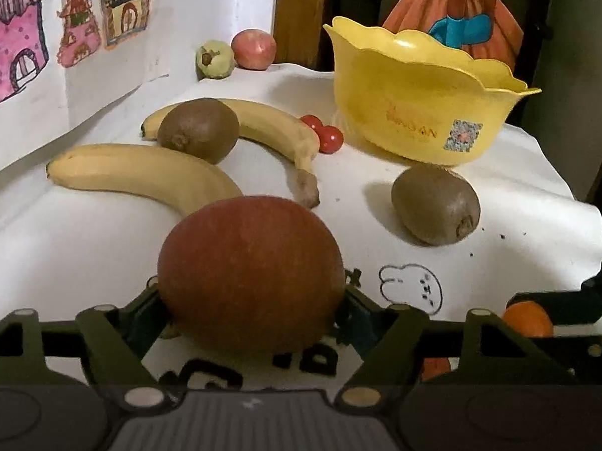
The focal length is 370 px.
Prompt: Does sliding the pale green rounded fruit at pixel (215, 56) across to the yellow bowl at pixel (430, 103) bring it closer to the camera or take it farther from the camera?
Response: closer

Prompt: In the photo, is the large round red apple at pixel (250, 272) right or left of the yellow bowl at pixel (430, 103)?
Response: left

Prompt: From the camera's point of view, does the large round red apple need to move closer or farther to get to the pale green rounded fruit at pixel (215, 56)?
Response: farther

